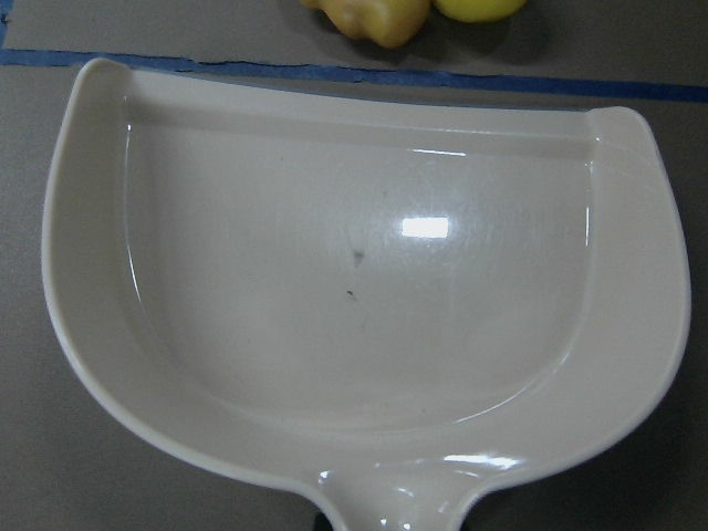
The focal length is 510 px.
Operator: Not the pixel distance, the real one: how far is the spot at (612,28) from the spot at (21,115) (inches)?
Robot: About 12.0 in
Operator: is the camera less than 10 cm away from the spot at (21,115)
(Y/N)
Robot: N
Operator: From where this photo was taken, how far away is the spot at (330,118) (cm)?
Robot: About 23.6 cm
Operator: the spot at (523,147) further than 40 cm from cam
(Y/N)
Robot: N
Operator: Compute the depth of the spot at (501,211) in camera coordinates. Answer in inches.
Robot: About 9.0 in
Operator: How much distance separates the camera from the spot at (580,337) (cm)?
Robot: About 21.3 cm
